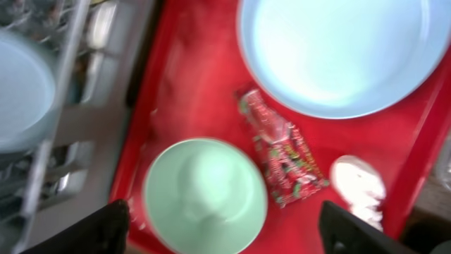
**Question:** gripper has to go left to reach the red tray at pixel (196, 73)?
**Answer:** yep

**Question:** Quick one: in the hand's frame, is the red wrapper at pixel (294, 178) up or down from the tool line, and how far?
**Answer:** 3.2 inches down

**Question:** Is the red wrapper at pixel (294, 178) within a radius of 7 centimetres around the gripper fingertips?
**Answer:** nope

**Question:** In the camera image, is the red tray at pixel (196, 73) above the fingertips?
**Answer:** yep

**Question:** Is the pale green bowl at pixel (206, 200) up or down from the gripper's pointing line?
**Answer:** down

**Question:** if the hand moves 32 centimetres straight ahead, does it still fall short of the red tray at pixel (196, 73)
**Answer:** nope

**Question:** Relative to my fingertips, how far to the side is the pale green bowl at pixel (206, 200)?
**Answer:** 0.8 inches to the left

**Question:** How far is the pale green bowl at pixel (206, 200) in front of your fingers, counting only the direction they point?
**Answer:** 5.2 inches

